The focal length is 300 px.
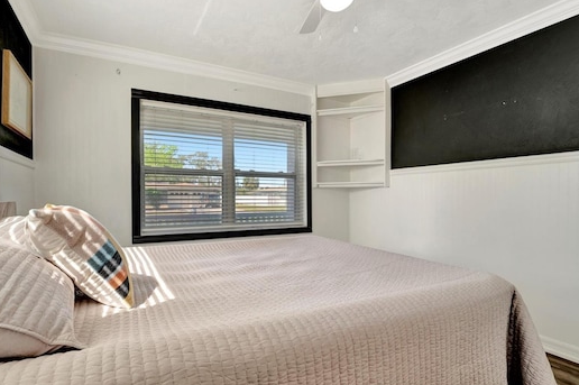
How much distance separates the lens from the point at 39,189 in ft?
7.32

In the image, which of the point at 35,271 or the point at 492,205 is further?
the point at 492,205

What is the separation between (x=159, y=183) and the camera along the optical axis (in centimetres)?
280

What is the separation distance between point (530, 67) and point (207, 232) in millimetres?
3056

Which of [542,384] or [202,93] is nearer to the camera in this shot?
[542,384]

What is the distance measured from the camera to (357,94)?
362cm

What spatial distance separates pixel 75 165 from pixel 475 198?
11.3ft

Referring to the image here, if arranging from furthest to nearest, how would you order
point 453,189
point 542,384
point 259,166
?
point 259,166
point 453,189
point 542,384

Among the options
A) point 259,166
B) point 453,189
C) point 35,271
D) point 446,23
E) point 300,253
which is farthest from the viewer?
point 259,166

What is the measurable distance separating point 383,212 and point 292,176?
44.3 inches

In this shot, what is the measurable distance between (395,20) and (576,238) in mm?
1962

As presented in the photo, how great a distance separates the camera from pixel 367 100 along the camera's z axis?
3732mm

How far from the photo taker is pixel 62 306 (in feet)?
2.30

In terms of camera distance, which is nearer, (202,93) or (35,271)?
(35,271)

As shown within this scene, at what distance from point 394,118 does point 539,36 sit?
134 cm

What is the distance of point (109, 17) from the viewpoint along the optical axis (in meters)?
2.04

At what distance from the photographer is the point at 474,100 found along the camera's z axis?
2750mm

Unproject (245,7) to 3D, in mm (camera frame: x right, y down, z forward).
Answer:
(-317, -1296, 2018)

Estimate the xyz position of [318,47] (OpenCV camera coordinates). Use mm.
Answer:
(243, -1298, 2651)

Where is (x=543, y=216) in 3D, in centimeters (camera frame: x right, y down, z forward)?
(182, 17, 232)

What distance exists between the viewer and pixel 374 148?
12.0 feet

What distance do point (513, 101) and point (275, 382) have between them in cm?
279

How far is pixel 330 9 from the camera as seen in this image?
5.36ft
